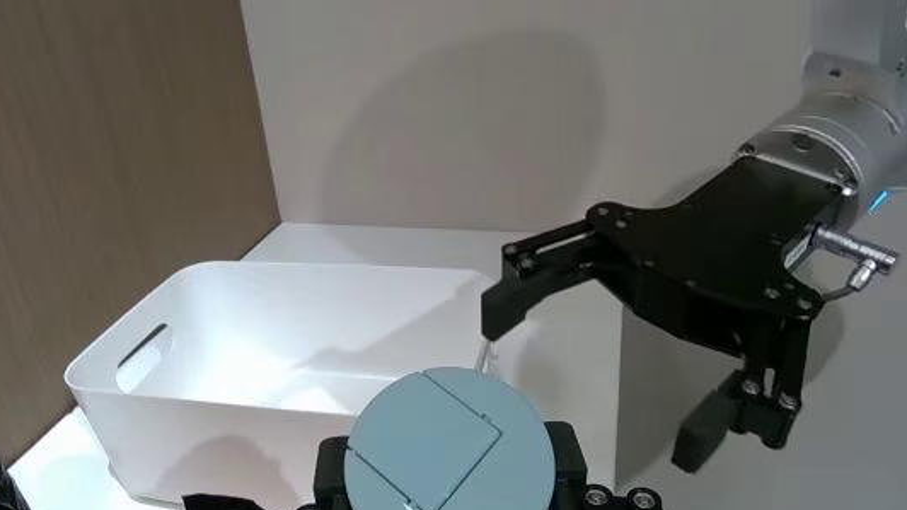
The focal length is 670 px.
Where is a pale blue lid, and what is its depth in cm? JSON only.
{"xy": [449, 457], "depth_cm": 16.4}
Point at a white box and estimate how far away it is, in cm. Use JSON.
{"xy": [225, 425], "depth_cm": 44.5}
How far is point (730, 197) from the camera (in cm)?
26.7
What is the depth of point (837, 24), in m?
0.265
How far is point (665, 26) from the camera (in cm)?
72.0
